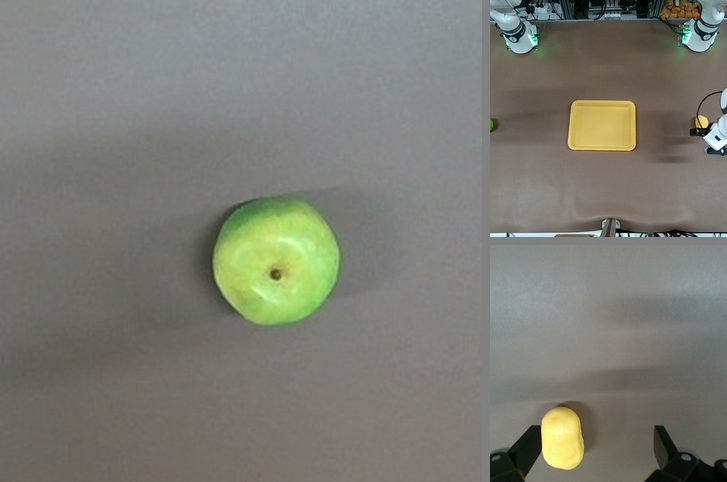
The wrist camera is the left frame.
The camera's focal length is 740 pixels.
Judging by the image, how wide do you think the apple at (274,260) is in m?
0.08

